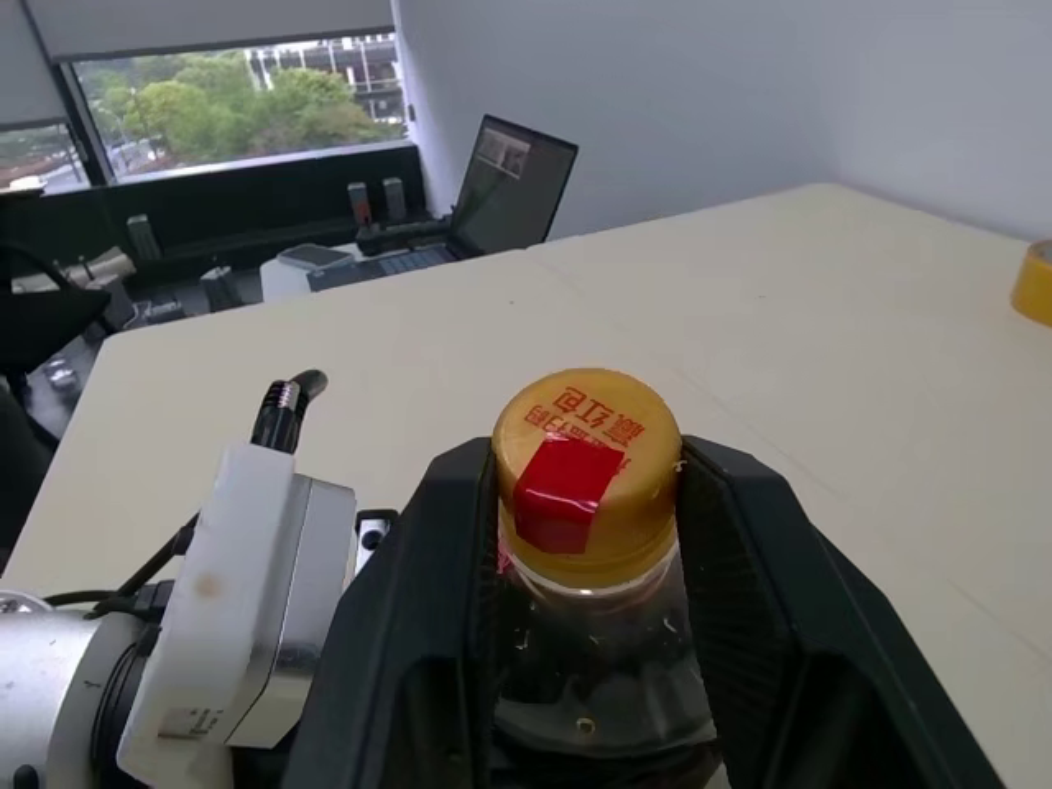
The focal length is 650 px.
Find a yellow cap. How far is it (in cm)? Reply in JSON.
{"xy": [587, 454], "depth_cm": 8.9}
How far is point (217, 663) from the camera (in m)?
0.100
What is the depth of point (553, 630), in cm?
10.6
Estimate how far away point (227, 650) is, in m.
0.101
